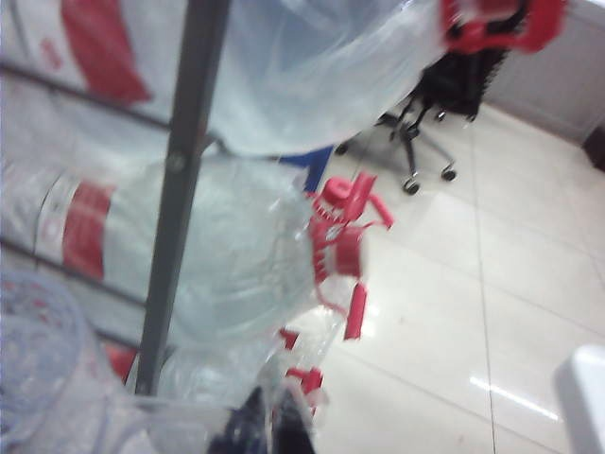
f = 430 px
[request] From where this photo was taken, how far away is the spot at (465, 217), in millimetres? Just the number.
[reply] 1885
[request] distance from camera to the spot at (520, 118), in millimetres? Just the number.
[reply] 3202
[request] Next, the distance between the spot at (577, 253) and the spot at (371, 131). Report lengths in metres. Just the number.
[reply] 1.119
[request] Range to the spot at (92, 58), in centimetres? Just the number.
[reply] 32.7
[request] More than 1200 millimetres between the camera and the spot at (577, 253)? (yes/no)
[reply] Yes.
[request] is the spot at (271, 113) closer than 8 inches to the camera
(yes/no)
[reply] No.
